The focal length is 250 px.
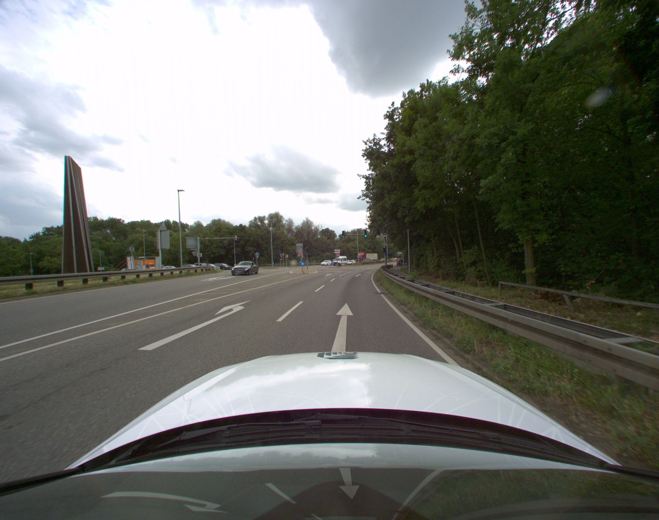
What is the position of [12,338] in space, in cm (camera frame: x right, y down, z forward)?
(-604, 148, 464)

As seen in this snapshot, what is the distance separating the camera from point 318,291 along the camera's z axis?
1203 cm

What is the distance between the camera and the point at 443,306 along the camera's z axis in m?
6.22

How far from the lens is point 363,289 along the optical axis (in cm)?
1307

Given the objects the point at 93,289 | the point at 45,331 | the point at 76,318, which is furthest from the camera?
the point at 93,289

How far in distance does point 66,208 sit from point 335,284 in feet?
95.3

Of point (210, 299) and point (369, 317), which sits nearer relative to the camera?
point (369, 317)

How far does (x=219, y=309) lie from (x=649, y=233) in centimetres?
1185

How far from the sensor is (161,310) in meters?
7.33

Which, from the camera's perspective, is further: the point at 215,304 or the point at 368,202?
the point at 368,202

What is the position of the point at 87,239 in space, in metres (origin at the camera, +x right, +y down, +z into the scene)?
(-27.18, -2.04, 27.14)

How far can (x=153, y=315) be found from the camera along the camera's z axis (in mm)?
6646

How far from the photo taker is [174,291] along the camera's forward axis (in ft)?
39.1

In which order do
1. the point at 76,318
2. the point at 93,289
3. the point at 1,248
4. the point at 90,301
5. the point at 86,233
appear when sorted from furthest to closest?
1. the point at 1,248
2. the point at 86,233
3. the point at 93,289
4. the point at 90,301
5. the point at 76,318

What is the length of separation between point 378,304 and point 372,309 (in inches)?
34.9

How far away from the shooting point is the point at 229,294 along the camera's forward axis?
432 inches

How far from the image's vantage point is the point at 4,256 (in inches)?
2435

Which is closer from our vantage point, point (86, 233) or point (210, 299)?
point (210, 299)

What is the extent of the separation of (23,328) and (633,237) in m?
16.1

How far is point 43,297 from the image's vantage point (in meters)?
9.96

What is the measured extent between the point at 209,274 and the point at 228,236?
171 feet

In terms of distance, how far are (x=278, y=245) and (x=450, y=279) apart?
66.5 metres

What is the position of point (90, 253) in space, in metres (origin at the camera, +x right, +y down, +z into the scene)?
(-27.16, -0.60, 27.46)
